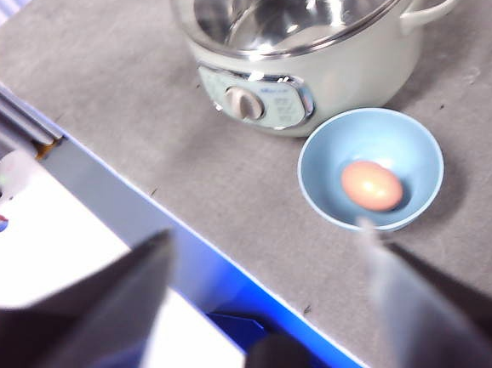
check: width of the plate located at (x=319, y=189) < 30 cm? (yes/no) yes
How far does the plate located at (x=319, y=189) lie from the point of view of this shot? 36.1 cm
